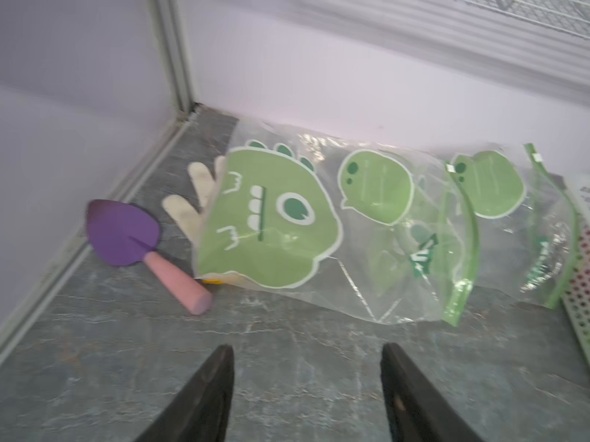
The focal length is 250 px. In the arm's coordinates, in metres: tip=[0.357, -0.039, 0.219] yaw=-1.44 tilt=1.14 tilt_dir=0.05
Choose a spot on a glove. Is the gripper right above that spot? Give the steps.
Glove: at (184, 214)
Spot straight below the gripper: (266, 399)
Offset right in the picture: about -0.135 m
Offset up in the picture: about 0.201 m
Picture right, in the arm's axes = (cos(yaw), sin(yaw)) = (cos(-1.44), sin(-1.44)) = (0.130, -0.991)
Picture up, in the arm's axes = (-sin(yaw), cos(yaw)) = (0.991, 0.130)
Move = offset right * picture right + offset up * picture up = -0.135 * (0.130, -0.991) + 0.201 * (0.991, 0.130) = (0.182, 0.160) m
Target = tip + move = (0.357, -0.039) + (0.182, 0.160) = (0.539, 0.121) m
Distance to move = sqrt(0.182^2 + 0.160^2) = 0.242 m
Lined up (within 0.02 m)? 0.242 >= 0.02, so no
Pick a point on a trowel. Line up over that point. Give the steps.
Trowel: at (126, 234)
Spot straight below the gripper: (266, 399)
Offset right in the picture: about -0.196 m
Offset up in the picture: about 0.163 m
Picture right, in the arm's axes = (cos(yaw), sin(yaw)) = (cos(-1.44), sin(-1.44)) = (0.130, -0.991)
Picture up, in the arm's axes = (-sin(yaw), cos(yaw)) = (0.991, 0.130)
Move = offset right * picture right + offset up * picture up = -0.196 * (0.130, -0.991) + 0.163 * (0.991, 0.130) = (0.136, 0.215) m
Target = tip + move = (0.357, -0.039) + (0.136, 0.215) = (0.493, 0.176) m
Distance to move = sqrt(0.136^2 + 0.215^2) = 0.254 m
Lined up to begin with (within 0.02 m)? 0.254 >= 0.02, so no
